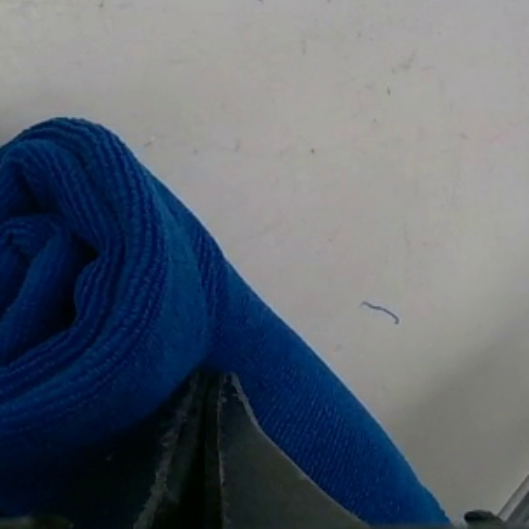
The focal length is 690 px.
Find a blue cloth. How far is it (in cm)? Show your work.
Position in the image: (48, 303)
Opposite edges: (60, 483), (61, 119)
Span in the image = sqrt((61 - 60)^2 + (483 - 119)^2) = 364 px
Actual span: about 7.1 cm
Depth = focal length * actual span / span in the image = 690 * 7.1 / 364 = 13.5 cm
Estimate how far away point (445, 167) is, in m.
0.270
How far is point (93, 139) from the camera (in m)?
0.136
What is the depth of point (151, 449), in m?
0.100
